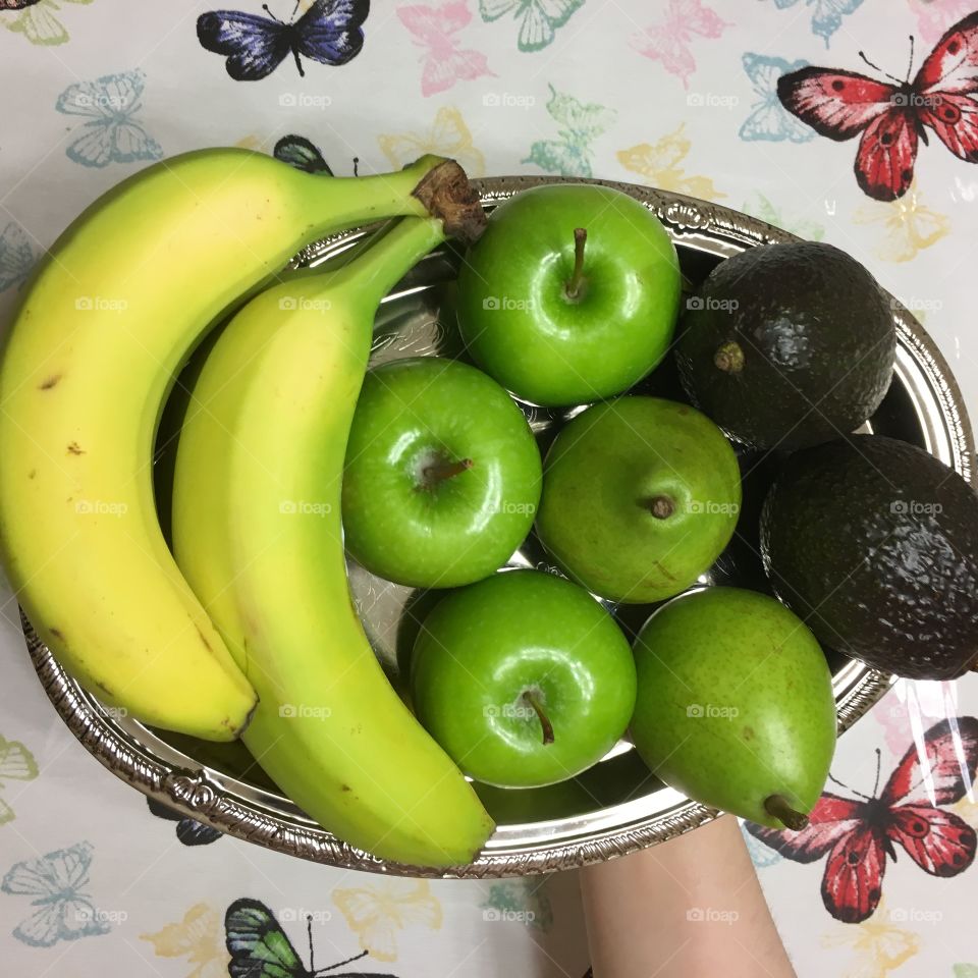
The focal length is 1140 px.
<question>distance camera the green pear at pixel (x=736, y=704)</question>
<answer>That's 36.5 cm.</answer>
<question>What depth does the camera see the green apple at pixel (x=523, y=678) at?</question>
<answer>37.0 cm from the camera.</answer>
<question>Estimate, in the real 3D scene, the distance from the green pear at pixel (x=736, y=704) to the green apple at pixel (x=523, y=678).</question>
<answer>Straight line: 6.8 cm.</answer>
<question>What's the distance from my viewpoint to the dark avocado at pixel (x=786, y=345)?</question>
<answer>It's 36.1 cm away.</answer>
